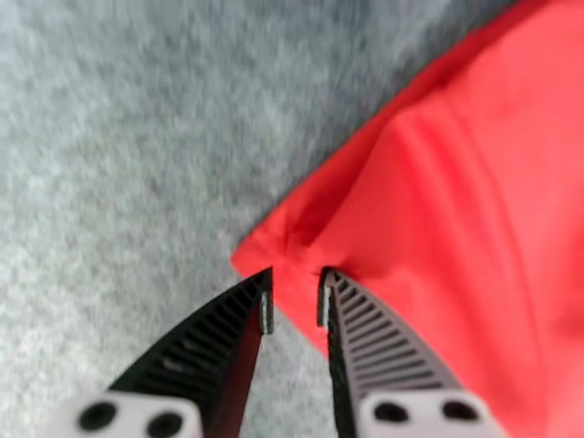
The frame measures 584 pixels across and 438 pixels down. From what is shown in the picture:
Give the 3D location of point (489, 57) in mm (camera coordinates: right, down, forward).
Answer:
(55, -43, 113)

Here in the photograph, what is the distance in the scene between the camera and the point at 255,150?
0.411 ft

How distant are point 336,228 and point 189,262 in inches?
1.98

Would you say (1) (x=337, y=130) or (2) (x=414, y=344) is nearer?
(2) (x=414, y=344)

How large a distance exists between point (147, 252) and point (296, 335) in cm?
5.9

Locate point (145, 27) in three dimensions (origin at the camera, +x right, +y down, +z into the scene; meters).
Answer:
(-0.038, -0.051, 0.112)

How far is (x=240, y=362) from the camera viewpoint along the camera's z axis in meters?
0.100

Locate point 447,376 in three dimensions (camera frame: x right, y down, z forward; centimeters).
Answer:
(3.3, 3.2, 8.4)

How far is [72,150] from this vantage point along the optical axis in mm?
124

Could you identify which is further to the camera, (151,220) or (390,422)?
(151,220)

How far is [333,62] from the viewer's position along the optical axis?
4.57 inches

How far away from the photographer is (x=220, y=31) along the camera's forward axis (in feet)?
0.370

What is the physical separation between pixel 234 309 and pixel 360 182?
5.4 centimetres

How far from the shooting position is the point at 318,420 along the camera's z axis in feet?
0.537

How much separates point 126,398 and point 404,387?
52mm

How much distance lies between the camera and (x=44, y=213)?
0.131 meters

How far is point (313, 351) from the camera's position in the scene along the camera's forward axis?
0.152 m

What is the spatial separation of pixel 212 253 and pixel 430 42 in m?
0.091

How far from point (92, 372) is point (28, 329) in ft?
0.089

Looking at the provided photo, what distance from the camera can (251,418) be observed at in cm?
16.3

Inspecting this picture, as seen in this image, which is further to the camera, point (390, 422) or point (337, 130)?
point (337, 130)
